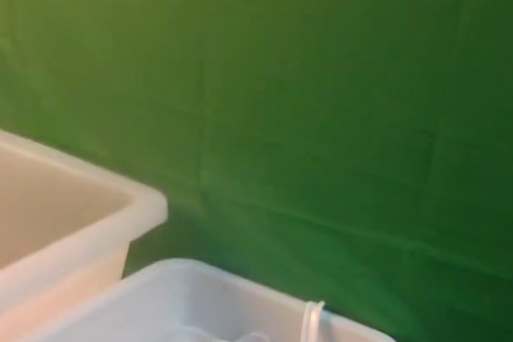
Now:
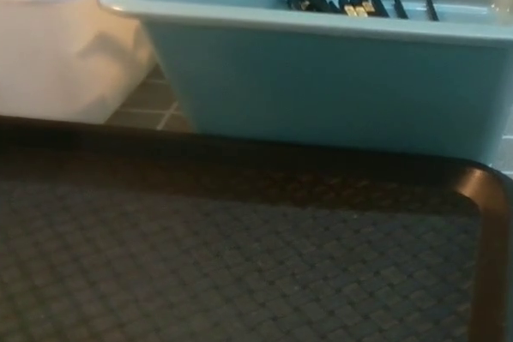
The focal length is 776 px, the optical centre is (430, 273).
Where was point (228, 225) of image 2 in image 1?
out of view
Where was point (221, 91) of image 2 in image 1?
out of view
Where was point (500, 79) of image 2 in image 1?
out of view
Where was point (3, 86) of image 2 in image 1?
out of view
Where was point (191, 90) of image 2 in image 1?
out of view
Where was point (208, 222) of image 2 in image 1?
out of view
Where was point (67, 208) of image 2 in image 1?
out of view
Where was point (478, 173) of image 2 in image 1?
out of view
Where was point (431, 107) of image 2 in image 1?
out of view
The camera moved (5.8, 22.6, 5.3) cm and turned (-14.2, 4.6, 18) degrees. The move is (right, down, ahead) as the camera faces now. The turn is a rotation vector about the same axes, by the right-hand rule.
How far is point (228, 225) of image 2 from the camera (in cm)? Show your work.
In image 1: out of view, so can't triangulate
Depth by eye ~ 38.3 cm
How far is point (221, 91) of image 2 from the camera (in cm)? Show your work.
In image 1: out of view, so can't triangulate
Depth by eye ~ 40.1 cm
